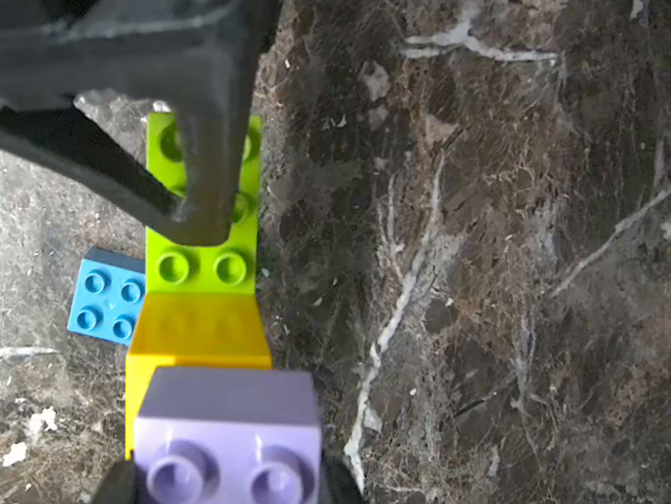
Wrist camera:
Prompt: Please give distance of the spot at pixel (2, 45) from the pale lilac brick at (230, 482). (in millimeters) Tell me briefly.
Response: 72 mm or so.

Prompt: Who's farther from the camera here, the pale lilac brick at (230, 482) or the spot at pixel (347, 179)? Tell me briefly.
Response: The spot at pixel (347, 179), by depth.

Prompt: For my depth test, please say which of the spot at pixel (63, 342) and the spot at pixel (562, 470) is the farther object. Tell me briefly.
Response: The spot at pixel (562, 470).

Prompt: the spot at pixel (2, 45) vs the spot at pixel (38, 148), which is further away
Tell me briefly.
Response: It's the spot at pixel (38, 148).

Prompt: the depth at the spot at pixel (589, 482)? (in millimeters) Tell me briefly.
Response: Maybe 325 mm.

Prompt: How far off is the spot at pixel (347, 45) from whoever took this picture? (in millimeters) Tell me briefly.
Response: Close to 234 mm.

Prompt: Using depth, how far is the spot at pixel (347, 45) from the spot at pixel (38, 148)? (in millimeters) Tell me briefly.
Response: They're about 174 mm apart.

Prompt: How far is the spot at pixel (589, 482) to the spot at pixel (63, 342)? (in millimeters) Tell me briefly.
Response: Just about 281 mm.

